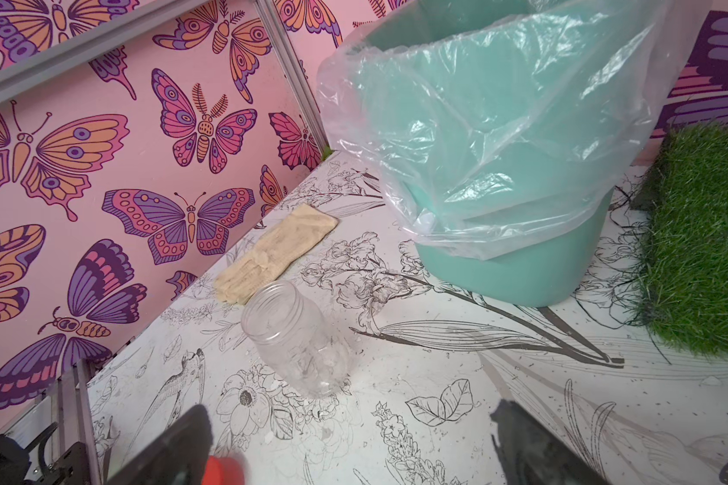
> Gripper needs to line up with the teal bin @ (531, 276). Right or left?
right
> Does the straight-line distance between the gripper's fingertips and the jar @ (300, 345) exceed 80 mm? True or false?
true
